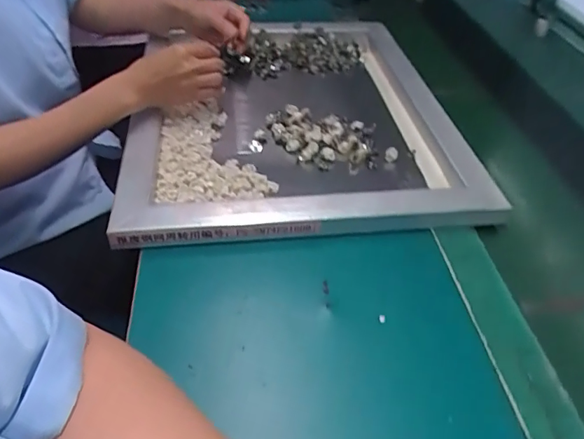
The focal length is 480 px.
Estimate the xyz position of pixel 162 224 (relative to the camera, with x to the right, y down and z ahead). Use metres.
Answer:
(-0.127, 0.004, 0.472)

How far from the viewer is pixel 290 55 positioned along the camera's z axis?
821 millimetres

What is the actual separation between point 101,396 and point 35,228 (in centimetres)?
48.4

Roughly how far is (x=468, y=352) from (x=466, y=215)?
161 mm

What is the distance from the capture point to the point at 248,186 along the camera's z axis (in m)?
0.551

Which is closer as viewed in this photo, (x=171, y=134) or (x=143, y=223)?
(x=143, y=223)

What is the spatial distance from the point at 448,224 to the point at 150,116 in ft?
1.304

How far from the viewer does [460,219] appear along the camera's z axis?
526mm

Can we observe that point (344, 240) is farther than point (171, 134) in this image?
No

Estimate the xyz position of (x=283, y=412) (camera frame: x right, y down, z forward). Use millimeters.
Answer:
(-9, 196, 485)

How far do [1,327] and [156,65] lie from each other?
1.453 ft

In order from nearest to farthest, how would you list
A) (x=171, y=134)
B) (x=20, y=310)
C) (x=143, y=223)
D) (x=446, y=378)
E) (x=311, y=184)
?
(x=20, y=310), (x=446, y=378), (x=143, y=223), (x=311, y=184), (x=171, y=134)

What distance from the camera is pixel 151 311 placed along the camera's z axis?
1.696 feet

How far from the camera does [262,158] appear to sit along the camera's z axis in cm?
62.0

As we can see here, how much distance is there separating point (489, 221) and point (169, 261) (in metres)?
0.349

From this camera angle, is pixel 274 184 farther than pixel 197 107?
No

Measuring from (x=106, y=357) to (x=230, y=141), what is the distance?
393 millimetres

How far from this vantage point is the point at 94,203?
2.517 feet

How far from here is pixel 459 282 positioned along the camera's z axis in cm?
46.8

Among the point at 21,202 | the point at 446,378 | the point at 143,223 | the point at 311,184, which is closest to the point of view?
the point at 446,378

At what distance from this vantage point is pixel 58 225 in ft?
2.380

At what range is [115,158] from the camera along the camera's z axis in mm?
830

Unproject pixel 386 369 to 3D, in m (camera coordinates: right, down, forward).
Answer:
(0.087, 0.139, 0.442)
